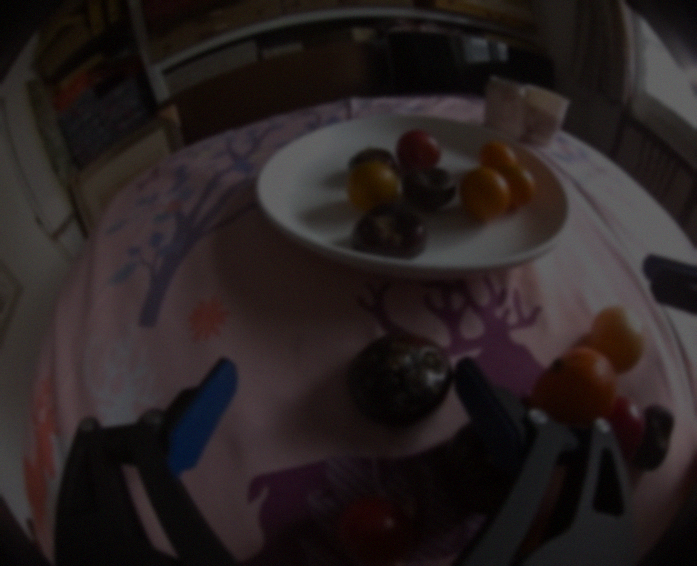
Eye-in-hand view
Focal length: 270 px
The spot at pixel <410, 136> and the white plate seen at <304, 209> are 11.3cm apart.
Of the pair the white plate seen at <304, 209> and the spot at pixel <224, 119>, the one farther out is the spot at pixel <224, 119>.
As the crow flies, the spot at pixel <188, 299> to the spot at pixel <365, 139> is 24.0cm.
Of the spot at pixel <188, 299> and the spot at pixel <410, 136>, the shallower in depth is the spot at pixel <188, 299>.
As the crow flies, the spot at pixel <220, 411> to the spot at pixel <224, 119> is 111.2cm.
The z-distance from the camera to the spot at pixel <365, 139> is 26.7cm.
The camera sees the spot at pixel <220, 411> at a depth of 9.1cm.
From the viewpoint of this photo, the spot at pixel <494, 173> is 14.9cm away.
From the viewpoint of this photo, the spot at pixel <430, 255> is 15.7cm away.
